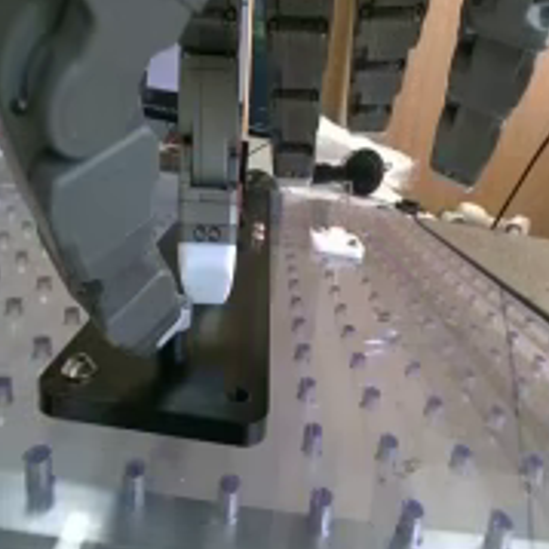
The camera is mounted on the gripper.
Tell me how far into the scene the black plate seen at (231, 357) sits, measured from the camera. -> 15.3 cm.
How much is the distance from the black plate seen at (231, 357) to the nut seen at (78, 369)? -> 5.1 cm.
Camera distance of the nut seen at (78, 369)? -> 13.1 cm.
depth from camera for the spot at (455, 311) -> 25.4 cm.
Need the camera-distance difference: the spot at (292, 366) minus the spot at (53, 464). -> 6.1 cm.
